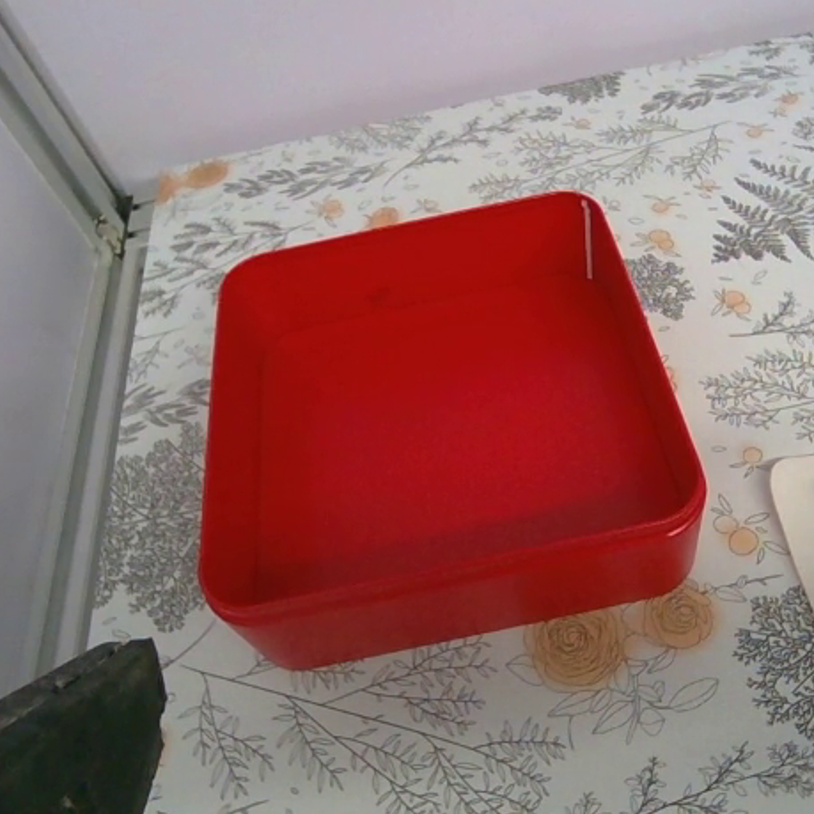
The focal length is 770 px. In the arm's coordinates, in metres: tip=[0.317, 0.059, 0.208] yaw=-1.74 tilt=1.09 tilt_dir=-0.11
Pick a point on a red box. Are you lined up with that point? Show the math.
Red box: at (454, 486)
Spot straight below the gripper: below the image
Gap right in the image ≈ -0.050 m
Gap up in the image ≈ 0.148 m
Image right, in the arm's axes = (cos(yaw), sin(yaw)) = (cos(-1.74), sin(-1.74)) = (-0.168, -0.986)
Image up, in the arm's axes = (-sin(yaw), cos(yaw)) = (0.986, -0.168)
Move = gap right × image right + gap up × image up = -0.050 × (-0.168, -0.986) + 0.148 × (0.986, -0.168) = (0.154, 0.024) m
Target = tip + move = (0.317, 0.059) + (0.154, 0.024) = (0.471, 0.083) m
Length of the move = √(0.154² + 0.024²) = 0.156 m
Lined up (within 0.02 m)? 0.156 ≥ 0.02, so no
